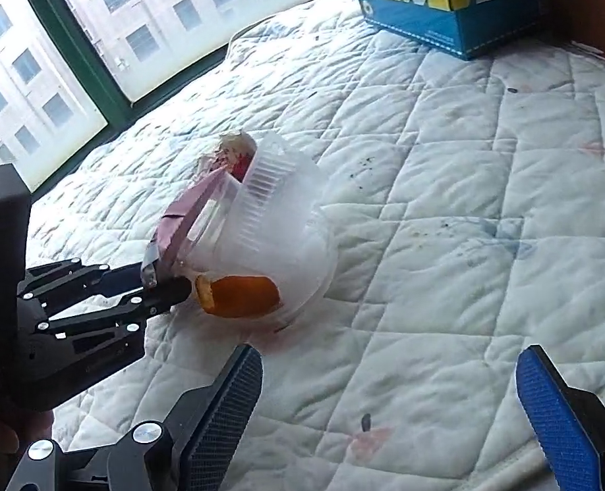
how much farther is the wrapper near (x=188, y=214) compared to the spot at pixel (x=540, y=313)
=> It's 0.064 meters deeper.
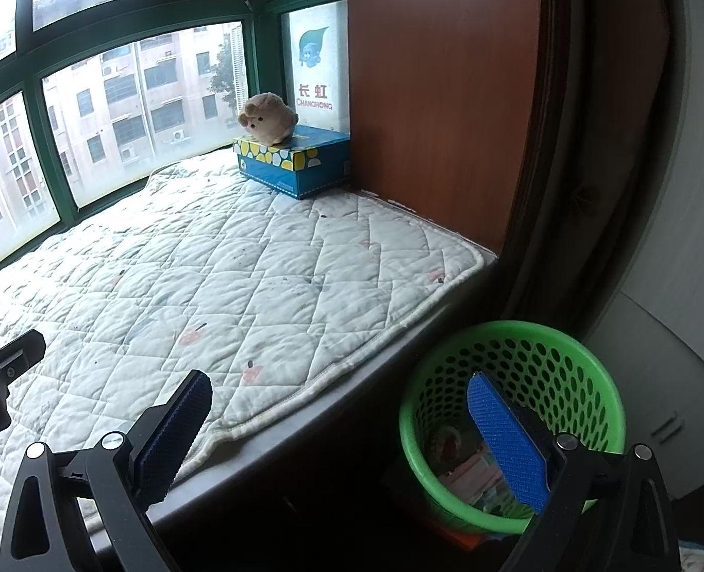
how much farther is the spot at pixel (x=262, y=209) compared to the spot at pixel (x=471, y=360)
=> It's 0.108 meters deeper.
